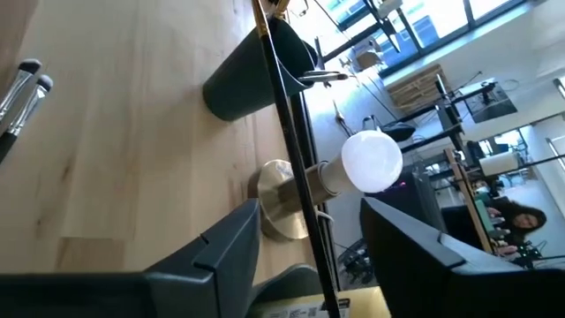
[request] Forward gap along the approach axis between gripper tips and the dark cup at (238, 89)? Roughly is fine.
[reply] 20 cm
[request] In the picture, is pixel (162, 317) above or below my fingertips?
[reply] below
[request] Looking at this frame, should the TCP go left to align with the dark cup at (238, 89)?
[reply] yes
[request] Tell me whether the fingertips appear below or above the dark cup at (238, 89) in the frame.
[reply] below
